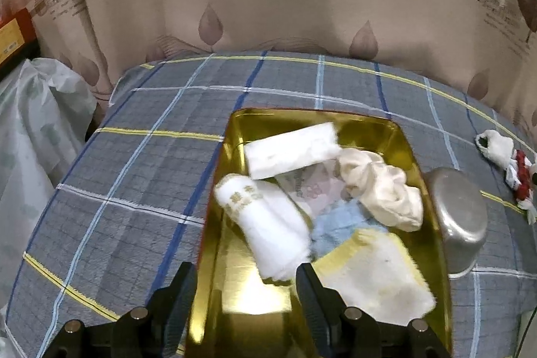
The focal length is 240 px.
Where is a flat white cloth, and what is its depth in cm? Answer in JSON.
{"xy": [292, 153], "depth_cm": 16.1}
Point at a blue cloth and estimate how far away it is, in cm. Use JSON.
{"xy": [338, 227], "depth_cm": 15.3}
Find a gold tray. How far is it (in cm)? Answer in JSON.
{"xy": [250, 310], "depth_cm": 16.6}
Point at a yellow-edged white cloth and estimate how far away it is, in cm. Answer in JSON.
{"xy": [377, 277], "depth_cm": 11.2}
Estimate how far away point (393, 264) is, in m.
0.109
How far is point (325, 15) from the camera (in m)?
0.284
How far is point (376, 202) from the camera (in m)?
0.143
